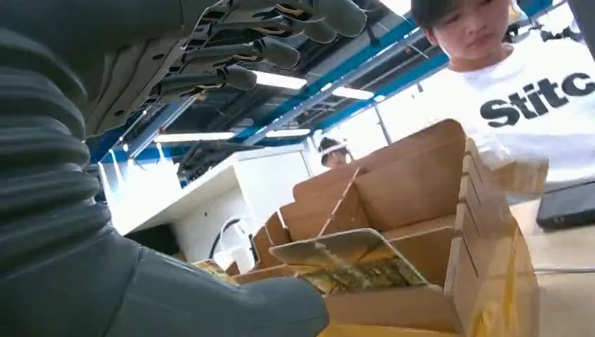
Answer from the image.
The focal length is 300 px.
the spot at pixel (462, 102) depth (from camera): 27.5 in
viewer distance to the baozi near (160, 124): Baozi not found
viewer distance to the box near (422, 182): 9.7 in
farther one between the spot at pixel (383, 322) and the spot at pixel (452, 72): The spot at pixel (452, 72)
